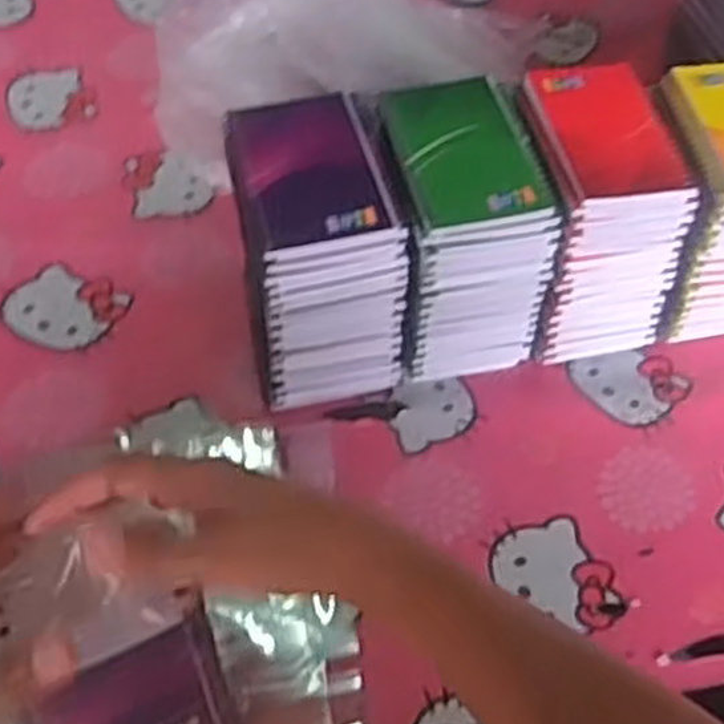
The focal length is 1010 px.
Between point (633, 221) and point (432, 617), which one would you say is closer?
point (432, 617)

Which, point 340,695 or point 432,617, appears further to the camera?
point 340,695

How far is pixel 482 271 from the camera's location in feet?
2.145

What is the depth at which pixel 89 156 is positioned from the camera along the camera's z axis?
881mm

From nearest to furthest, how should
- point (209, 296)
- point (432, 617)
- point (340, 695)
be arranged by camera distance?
point (432, 617) → point (340, 695) → point (209, 296)

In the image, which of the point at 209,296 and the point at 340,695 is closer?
the point at 340,695

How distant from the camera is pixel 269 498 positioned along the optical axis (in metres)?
0.480

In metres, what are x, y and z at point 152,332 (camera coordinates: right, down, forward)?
(-0.153, -0.025, 0.778)

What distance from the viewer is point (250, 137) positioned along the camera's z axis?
2.114ft

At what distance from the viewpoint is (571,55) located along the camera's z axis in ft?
3.206

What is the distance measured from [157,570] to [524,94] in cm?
41.7

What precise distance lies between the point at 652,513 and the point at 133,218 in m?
0.466

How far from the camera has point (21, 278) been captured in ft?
2.649

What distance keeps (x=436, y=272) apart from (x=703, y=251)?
0.642ft

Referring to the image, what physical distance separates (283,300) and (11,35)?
524 mm

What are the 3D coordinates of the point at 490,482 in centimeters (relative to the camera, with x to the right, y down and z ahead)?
(9.0, 8.0, 70.4)

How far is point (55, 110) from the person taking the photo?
91.6 centimetres

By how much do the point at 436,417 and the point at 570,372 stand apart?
110 millimetres

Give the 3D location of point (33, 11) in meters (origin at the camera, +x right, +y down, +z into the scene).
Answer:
(-0.321, -0.348, 1.000)

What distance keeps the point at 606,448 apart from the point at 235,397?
0.870 feet

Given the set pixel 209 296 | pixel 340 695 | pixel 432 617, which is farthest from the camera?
pixel 209 296

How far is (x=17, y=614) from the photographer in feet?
1.719

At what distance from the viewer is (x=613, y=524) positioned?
0.685 metres
